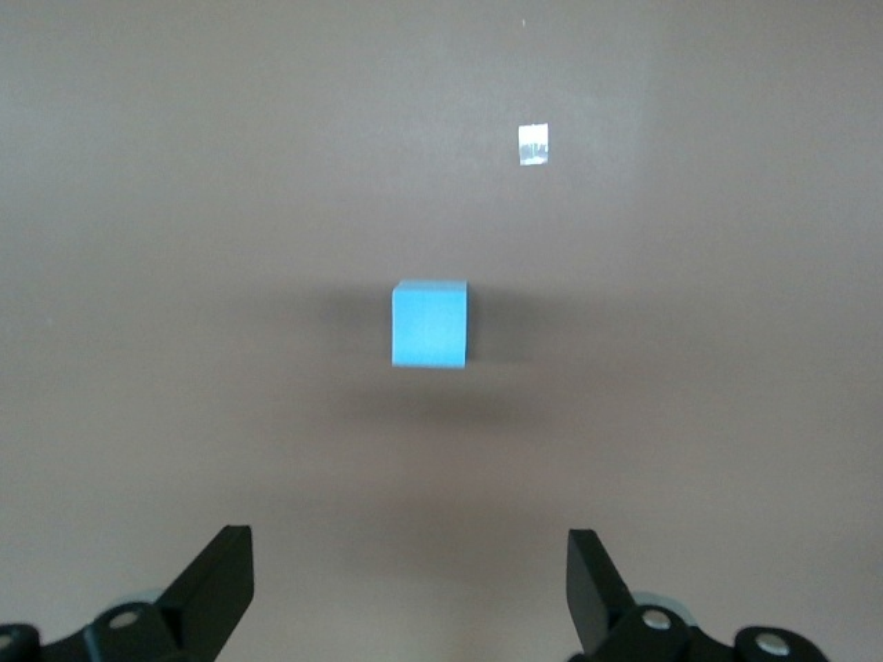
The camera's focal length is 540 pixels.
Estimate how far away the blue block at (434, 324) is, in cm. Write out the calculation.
Real span ~ 5.8 cm
Endpoints: (392, 324), (465, 324)
Span in pixels = 465 - 392 = 73 px
Depth = focal length * real span / span in pixels = 540 * 5.8 / 73 = 42.9 cm
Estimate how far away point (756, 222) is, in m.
0.450
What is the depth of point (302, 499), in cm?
53.0
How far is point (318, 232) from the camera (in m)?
0.468
